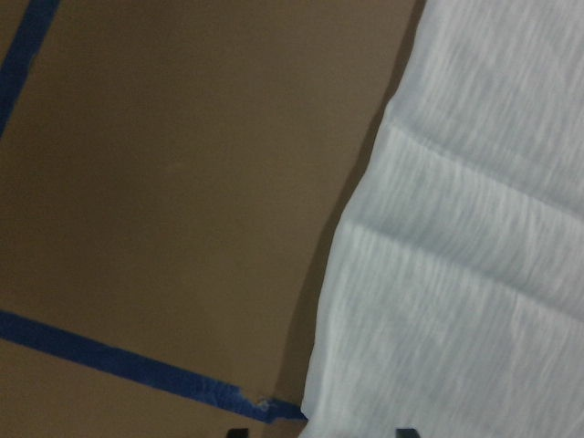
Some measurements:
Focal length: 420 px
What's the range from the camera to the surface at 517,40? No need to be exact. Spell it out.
Nineteen centimetres
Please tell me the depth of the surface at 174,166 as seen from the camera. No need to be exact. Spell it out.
Sixteen centimetres
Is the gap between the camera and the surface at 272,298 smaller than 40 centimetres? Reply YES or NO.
YES
